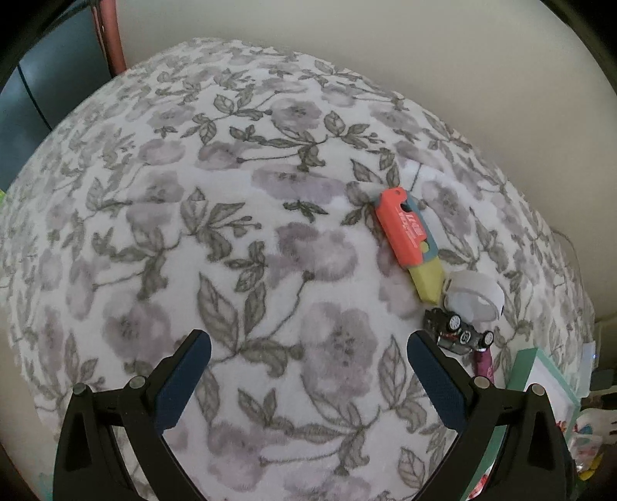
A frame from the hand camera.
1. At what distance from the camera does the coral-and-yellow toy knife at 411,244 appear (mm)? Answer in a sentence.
The camera's distance to the coral-and-yellow toy knife at 411,244 comes out to 177 millimetres.
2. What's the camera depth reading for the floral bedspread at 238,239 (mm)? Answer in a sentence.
Looking through the camera, the floral bedspread at 238,239 is about 180 millimetres away.
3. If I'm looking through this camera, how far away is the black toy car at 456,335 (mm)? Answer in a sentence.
Along the camera's viewing axis, the black toy car at 456,335 is 148 millimetres out.
